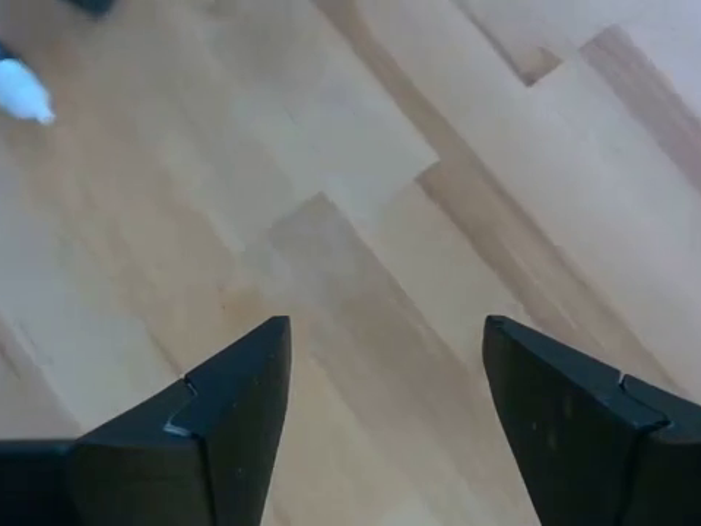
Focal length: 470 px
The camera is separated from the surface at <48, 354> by 0.19 m.
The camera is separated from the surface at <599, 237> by 0.18 m.
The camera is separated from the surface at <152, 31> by 0.19 m.
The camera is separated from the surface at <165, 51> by 0.19 m.
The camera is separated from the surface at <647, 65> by 0.18 m.
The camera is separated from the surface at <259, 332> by 0.10 m.
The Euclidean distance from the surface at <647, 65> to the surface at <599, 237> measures 0.07 m.
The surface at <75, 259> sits 0.19 m from the camera.
